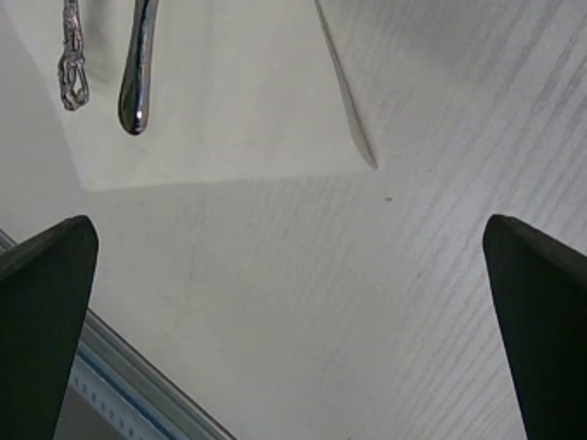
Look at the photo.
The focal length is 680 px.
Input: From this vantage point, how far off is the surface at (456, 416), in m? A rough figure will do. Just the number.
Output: 0.31
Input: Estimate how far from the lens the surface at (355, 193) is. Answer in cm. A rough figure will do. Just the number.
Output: 27
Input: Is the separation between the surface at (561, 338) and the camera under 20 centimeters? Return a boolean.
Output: true
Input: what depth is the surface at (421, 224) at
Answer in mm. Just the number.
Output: 263
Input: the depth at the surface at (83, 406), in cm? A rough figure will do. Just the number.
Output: 60
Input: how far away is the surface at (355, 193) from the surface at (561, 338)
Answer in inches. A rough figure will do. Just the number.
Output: 7
